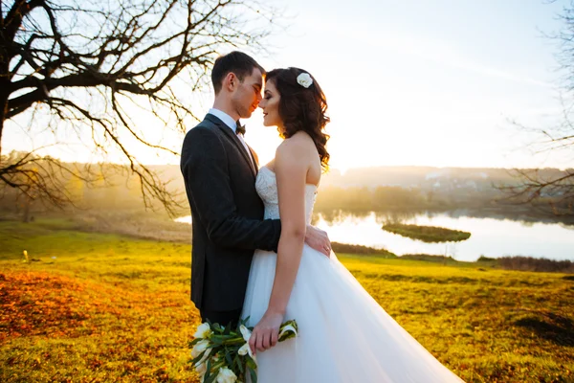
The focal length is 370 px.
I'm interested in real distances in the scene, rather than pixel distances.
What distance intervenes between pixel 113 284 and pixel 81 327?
20.7 ft

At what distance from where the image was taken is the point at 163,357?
19.1ft

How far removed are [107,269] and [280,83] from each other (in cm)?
1679

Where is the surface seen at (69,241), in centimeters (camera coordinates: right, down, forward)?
(-1729, 399, 2967)

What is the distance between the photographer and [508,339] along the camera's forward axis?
8141 millimetres

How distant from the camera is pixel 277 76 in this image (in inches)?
86.4

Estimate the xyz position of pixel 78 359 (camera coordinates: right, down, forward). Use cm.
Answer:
(-292, 236, 524)

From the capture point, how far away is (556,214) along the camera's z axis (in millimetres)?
8211

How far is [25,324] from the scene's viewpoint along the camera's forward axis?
6.99 metres

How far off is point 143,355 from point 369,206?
76.6 meters

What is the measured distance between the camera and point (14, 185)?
245 inches

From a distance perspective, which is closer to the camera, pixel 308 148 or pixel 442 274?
pixel 308 148

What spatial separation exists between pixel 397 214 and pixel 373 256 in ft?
150

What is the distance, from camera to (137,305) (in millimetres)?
10078

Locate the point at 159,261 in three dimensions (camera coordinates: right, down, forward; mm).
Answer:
(-7233, 3982, 21156)

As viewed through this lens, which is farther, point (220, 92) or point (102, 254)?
point (102, 254)

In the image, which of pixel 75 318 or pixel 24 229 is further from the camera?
pixel 24 229

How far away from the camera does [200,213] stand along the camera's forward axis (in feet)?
6.51

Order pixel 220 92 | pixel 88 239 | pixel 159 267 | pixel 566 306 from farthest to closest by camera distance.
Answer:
pixel 88 239 > pixel 159 267 > pixel 566 306 > pixel 220 92

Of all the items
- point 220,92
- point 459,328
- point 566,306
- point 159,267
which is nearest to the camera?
point 220,92

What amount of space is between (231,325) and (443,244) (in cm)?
4592

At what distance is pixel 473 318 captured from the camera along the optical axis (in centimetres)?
1026

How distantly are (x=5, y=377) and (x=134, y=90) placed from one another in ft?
13.4
